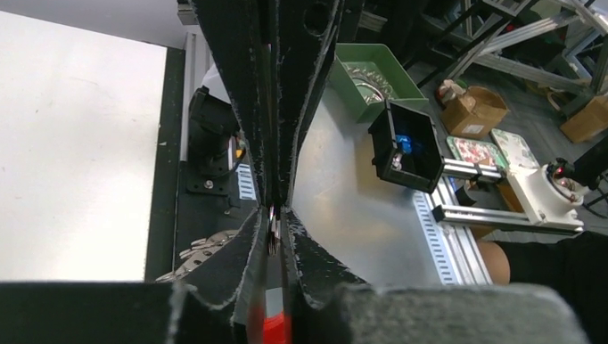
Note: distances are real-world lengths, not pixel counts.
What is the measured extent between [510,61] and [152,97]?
3271 millimetres

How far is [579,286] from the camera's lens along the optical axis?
0.882 metres

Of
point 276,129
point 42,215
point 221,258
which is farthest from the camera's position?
point 42,215

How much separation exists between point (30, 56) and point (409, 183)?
0.721 meters

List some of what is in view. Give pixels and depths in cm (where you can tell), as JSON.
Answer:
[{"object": "small silvery key", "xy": [273, 225]}, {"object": "green bin", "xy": [379, 76], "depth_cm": 99.9}]

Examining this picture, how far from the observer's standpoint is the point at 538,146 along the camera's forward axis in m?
3.190

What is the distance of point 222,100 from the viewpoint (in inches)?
21.54

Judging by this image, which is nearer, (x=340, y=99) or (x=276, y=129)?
(x=276, y=129)

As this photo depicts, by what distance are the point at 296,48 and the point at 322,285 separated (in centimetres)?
7.8

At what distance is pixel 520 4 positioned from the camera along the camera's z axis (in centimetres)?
211.8

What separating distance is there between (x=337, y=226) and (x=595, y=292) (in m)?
0.604

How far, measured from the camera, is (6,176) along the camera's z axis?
49.2 centimetres

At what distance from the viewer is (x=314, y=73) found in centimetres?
13.1

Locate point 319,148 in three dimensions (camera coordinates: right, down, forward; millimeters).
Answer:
(29, -47, 771)

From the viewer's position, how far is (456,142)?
2628 millimetres

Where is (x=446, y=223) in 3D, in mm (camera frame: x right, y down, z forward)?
(285, 103, 798)

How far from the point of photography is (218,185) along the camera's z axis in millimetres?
615

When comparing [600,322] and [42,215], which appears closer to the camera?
[42,215]
